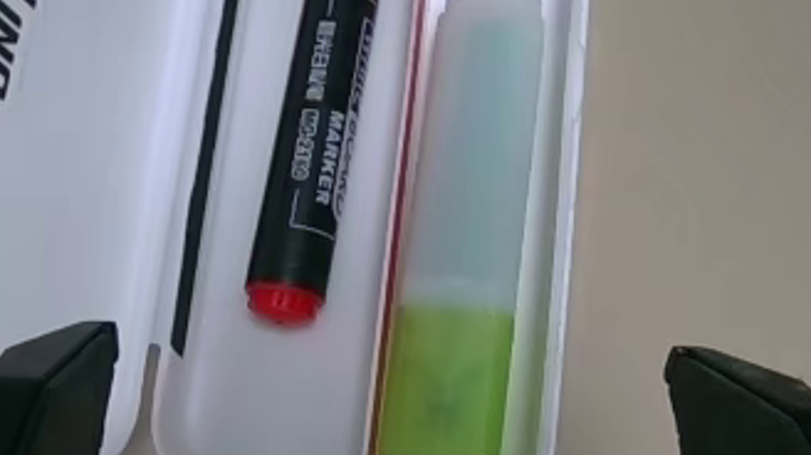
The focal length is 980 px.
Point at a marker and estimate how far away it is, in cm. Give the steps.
Pixel: (307, 181)
Opposite edges: (291, 73), (361, 87)
Size in pixels = sqrt((361 - 291)^2 + (87 - 73)^2) = 71 px
True size: about 1.7 cm
Depth = focal length * true size / size in pixels = 980 * 1.7 / 71 = 23.5 cm
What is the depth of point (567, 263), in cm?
21.5
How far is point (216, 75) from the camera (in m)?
0.24
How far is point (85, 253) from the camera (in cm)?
21.2
